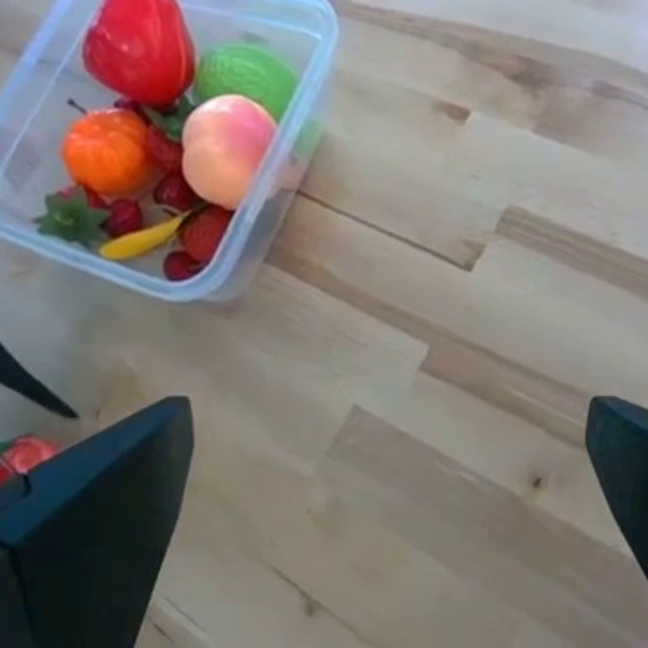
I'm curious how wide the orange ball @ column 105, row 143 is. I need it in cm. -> About 4.7 centimetres.
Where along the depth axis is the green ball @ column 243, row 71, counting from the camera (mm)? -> 310 millimetres, roughly.
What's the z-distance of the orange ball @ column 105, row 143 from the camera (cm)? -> Close to 32.1 centimetres.
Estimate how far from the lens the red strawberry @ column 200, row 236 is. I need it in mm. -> Looks like 305 millimetres.
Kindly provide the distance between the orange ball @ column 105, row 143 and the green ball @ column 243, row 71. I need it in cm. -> 8.7 centimetres
